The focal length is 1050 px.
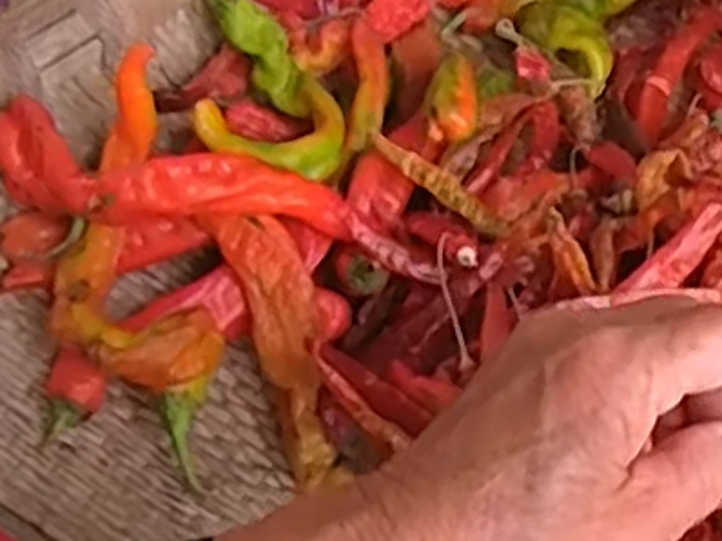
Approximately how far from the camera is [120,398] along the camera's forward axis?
435 millimetres

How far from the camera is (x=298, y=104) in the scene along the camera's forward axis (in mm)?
493

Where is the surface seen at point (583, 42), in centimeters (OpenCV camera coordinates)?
(11.0, -11.3, 51.8)

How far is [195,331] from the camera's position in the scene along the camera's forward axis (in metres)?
0.398

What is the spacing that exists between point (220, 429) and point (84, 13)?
0.188m

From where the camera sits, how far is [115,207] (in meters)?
0.398

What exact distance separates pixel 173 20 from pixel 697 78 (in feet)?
0.894

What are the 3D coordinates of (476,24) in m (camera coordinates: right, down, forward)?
(0.063, -0.134, 0.567)

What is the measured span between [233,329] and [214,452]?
0.051 meters

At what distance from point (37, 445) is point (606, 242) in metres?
0.235

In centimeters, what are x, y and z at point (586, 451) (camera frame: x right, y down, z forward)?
(5.4, 4.3, 25.4)

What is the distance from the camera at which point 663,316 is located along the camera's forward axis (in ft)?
0.887

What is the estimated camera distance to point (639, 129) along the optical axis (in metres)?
0.516

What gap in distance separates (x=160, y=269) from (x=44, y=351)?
0.063 metres

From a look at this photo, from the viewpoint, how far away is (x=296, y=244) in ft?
1.449

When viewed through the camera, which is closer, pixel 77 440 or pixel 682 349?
pixel 682 349

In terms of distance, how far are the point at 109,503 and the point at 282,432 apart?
0.247 feet

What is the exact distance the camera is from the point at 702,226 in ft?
1.317

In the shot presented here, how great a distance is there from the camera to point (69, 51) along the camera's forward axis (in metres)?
0.455
